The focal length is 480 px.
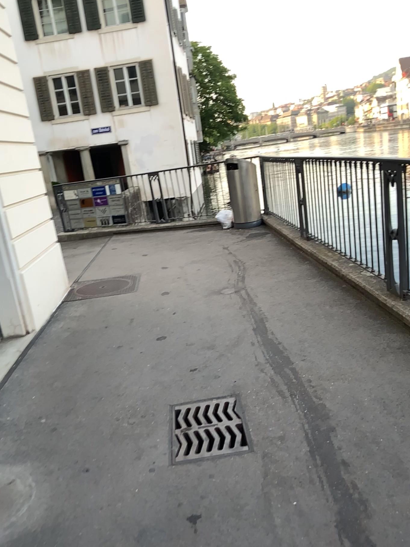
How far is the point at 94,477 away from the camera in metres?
2.26

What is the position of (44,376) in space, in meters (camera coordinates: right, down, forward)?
(-1.12, 0.72, 3.39)

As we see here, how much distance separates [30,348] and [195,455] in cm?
212

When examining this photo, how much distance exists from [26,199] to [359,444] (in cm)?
379

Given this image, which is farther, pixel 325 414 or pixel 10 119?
pixel 10 119

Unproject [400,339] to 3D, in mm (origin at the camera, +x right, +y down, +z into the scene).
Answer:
(1279, 434, 3159)

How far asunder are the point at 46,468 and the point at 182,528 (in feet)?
2.75

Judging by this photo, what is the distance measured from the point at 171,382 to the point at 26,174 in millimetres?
2814

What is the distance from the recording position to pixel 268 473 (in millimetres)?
2124

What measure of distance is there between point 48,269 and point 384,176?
3.34m

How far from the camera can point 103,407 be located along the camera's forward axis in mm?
2871

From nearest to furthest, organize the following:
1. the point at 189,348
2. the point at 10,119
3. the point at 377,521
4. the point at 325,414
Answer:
the point at 377,521 → the point at 325,414 → the point at 189,348 → the point at 10,119

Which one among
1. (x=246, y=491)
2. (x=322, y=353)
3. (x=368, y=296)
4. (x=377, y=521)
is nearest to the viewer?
(x=377, y=521)

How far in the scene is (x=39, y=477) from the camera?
90.9 inches

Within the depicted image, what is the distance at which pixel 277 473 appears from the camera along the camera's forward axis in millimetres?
2115

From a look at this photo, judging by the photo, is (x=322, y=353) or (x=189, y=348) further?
(x=189, y=348)

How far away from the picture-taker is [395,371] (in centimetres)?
278

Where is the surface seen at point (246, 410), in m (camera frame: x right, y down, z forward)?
(0.22, 0.75, 2.65)

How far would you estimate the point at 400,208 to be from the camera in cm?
334

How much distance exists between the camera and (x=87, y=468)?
2.33 meters

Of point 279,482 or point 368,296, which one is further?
point 368,296

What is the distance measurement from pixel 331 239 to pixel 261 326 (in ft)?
5.34

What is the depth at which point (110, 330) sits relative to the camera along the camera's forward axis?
4.11 meters
